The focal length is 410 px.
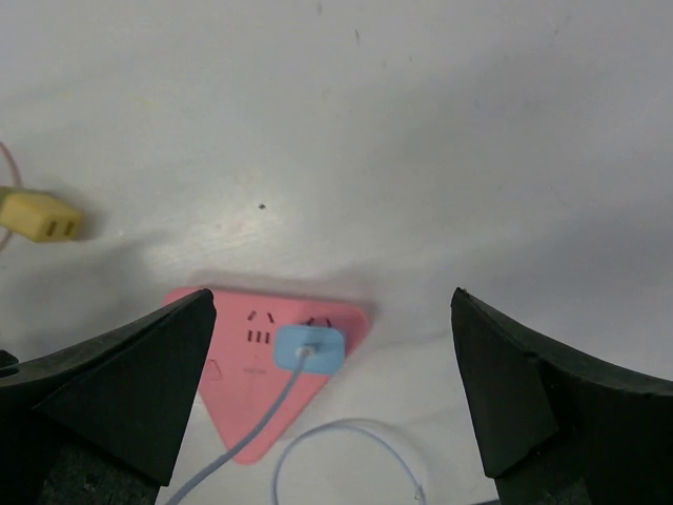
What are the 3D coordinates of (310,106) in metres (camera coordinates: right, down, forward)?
(-0.026, -0.110, 0.317)

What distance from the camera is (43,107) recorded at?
333 millimetres

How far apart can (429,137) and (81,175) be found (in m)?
0.280

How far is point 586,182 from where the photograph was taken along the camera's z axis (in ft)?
0.995

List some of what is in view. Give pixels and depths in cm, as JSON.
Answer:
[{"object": "light blue plug", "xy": [307, 348], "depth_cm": 24.5}, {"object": "pink triangular power strip", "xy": [237, 404], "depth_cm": 28.5}, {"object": "yellow plug", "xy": [42, 218], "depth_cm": 29.6}]

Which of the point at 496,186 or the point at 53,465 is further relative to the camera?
the point at 496,186

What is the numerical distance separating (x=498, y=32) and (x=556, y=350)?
0.291 m

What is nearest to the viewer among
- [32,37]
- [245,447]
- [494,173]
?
[245,447]

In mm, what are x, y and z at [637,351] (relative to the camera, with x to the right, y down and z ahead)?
(219, 76, 305)

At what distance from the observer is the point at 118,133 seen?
0.329m

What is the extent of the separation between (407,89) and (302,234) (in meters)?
0.135

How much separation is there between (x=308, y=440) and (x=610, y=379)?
295 mm

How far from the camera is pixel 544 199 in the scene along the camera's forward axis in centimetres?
30.6

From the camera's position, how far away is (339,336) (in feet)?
0.806

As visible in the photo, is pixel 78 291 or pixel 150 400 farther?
pixel 78 291

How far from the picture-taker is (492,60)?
12.04 inches

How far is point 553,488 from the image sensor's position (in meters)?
0.077

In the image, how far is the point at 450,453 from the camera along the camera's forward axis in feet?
1.045
